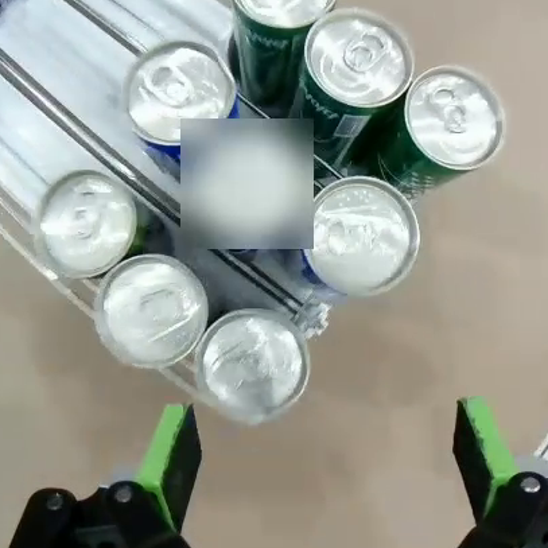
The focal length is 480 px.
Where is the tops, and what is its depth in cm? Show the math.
Position in the image: (365, 234)
Opposite edges: (352, 296), (376, 180)
Size in pixels = sqrt((376 - 352)^2 + (296 - 180)^2) = 118 px
Physical size ≈ 5.2 cm
Depth = focal length * physical size / size in pixels = 480 * 5.2 / 118 = 21.2 cm
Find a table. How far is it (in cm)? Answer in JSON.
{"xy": [541, 108], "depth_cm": 38.4}
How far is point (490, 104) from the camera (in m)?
0.221
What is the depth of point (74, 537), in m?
0.087
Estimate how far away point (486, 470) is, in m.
0.115
